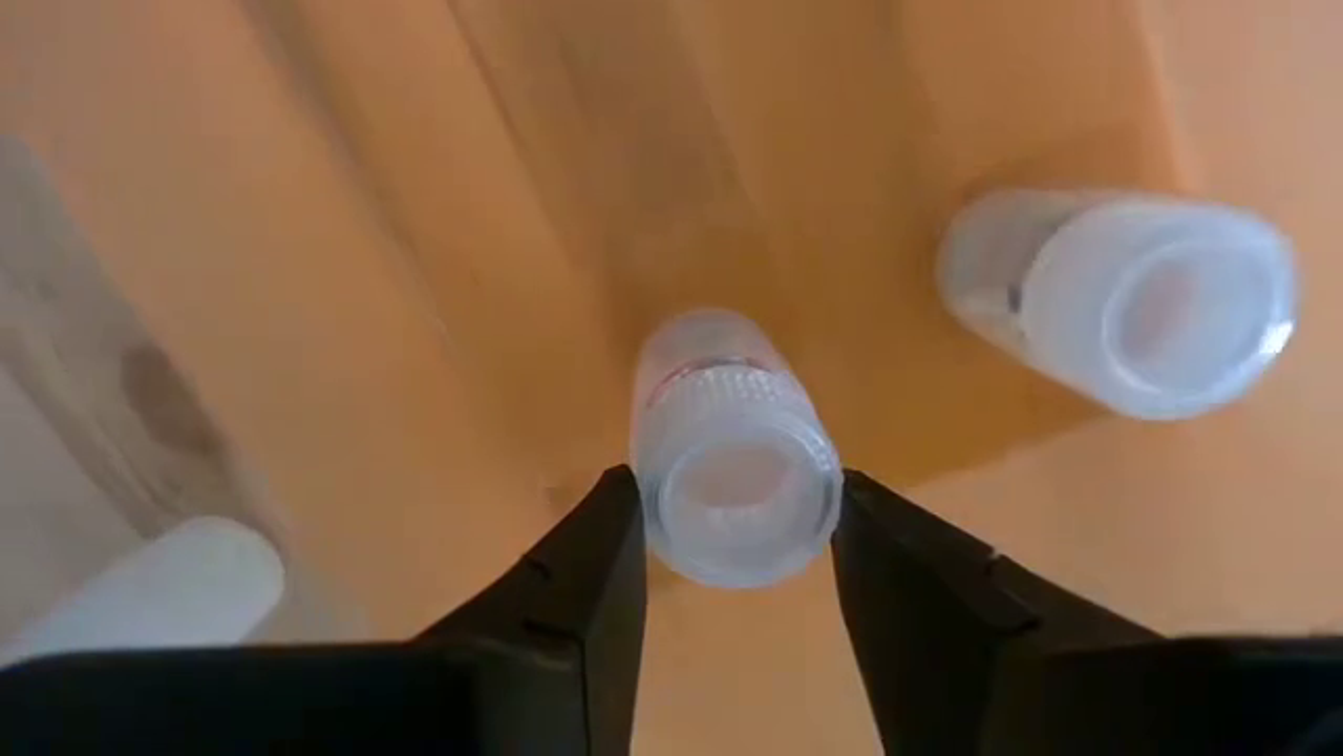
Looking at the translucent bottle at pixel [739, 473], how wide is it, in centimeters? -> roughly 2.8 centimeters
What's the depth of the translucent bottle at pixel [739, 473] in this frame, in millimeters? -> roughly 98 millimeters
